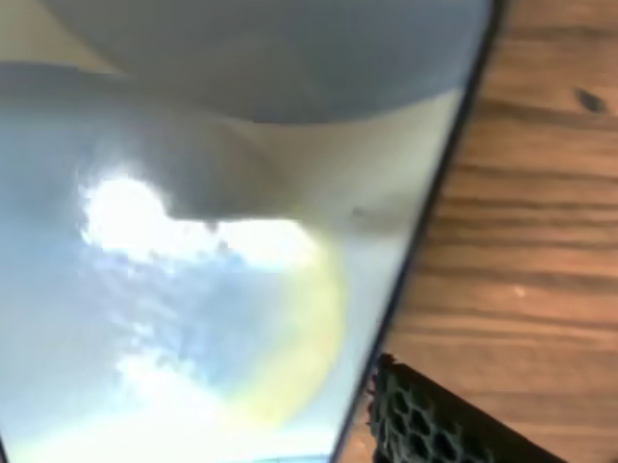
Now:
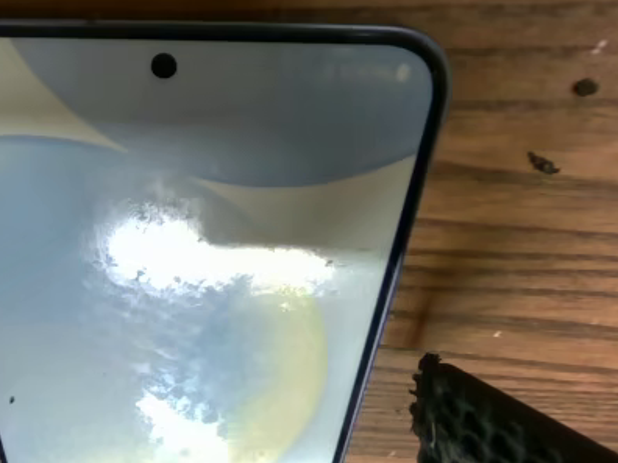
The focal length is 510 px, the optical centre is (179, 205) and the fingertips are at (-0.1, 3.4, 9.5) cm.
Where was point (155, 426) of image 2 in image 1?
[154, 391]
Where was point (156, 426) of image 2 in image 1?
[156, 391]
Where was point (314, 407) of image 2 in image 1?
[329, 366]
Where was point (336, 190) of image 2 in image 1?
[369, 129]
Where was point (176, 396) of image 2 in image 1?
[180, 358]
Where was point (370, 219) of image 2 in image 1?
[403, 163]
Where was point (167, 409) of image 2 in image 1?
[170, 371]
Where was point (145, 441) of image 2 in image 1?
[142, 406]
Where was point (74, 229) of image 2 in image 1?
[71, 175]
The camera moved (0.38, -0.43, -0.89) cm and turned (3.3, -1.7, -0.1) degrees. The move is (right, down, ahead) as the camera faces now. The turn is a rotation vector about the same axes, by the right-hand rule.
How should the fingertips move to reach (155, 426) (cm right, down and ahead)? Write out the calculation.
Match in image 1: (154, 391)
Lens distortion: small, but the point shifts too little to triangulate reliably
Depth ≈ 10.7 cm
Right of the camera = (x − centre x) × depth / focal length = (155 − 179) × 10.7 / 510 = -0.5 cm
Down from the camera = (y − centre y) × depth / focal length = (426 − 205) × 10.7 / 510 = 4.6 cm
From the fingertips = (right, down, depth) − fingertips = (-0.5, 4.6, 10.7) − (-0.1, 3.4, 9.5) = (-0.4, 1.2, 1.2) cm
Would the fingertips close on that exact spot? maybe
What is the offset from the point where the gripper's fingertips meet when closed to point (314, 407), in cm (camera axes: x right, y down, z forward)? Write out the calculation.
Match in image 1: (329, 366)
Lens distortion: small
With the camera's turn undone = (329, 366) rotated by (-3.3, 1.7, 0.1) degrees = (349, 401)
Shift in x = 349 − 314 = 35 px
Pixels from centre = 349 − 179 = 170 px
Depth = (focal length × move right − pixels from centre × move ahead) / shift = (510 × 0.38 − 170 × (-0.89)) / 35 = (193.8 − (-151.3)) / 35 = 345.1 / 35 = 9.9 cm
Right of the camera = (x − centre x) × depth / focal length = (314 − 179) × 9.9 / 510 = 2.6 cm
Down from the camera = (y − centre y) × depth / focal length = (407 − 205) × 9.9 / 510 = 3.9 cm
From the fingertips = (right, down, depth) − fingertips = (2.6, 3.9, 9.9) − (-0.1, 3.4, 9.5) = (2.7, 0.5, 0.4) cm
Would the fingertips close on that exact spot? maybe
